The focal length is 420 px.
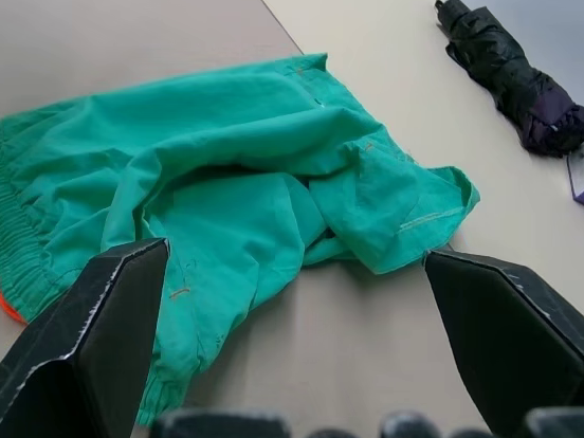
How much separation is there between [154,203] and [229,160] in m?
0.051

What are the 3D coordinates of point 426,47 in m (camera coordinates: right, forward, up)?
(0.183, 0.581, 0.233)

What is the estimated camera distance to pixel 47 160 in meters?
0.225

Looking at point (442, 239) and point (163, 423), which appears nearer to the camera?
point (163, 423)

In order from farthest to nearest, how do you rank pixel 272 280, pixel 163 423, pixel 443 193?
pixel 443 193 → pixel 272 280 → pixel 163 423

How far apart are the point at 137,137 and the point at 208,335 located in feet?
0.532

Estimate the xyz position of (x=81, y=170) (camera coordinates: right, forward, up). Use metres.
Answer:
(-0.118, 0.231, 0.027)

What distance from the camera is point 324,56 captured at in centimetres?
41.5

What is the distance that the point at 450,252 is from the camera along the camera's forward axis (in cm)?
9.5

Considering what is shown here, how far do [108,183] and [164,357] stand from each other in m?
0.110

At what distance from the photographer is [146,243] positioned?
8.9 centimetres

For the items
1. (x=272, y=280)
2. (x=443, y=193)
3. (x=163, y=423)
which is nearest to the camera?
(x=163, y=423)

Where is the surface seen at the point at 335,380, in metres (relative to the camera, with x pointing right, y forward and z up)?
(0.024, 0.225, -0.087)

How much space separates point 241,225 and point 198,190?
0.117ft

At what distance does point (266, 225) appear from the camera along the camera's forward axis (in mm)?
238

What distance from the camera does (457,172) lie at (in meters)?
0.331

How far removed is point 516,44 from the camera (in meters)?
0.543

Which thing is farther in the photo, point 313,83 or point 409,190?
point 313,83

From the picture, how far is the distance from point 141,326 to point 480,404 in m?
0.066

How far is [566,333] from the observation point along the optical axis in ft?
0.204

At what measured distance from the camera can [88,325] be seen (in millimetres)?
58
